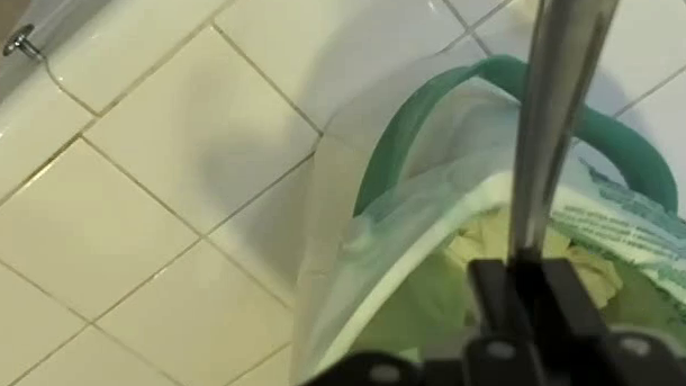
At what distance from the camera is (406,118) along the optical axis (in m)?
0.357

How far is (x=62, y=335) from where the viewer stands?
0.604m

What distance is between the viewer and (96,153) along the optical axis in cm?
52.5

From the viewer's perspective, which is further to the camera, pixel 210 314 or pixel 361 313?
pixel 210 314

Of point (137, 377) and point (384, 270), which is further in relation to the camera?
point (137, 377)

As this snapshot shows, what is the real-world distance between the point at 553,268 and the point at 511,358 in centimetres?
4.1

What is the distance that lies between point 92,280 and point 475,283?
1.534 feet

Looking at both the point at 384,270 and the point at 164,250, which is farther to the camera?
the point at 164,250

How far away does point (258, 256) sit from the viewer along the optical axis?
57.7cm

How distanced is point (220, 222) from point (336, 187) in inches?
5.20

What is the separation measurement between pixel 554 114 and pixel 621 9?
0.388 meters

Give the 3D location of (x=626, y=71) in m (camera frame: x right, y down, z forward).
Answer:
(0.181, -0.077, 0.519)

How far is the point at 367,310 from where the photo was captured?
316 millimetres

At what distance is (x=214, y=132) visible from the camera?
0.522m

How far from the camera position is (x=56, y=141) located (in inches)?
20.40

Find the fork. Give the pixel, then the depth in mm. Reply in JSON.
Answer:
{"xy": [586, 6], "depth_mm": 133}

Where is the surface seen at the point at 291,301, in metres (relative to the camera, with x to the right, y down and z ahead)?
(-0.037, 0.079, 0.603)

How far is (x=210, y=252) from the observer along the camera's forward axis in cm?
57.3
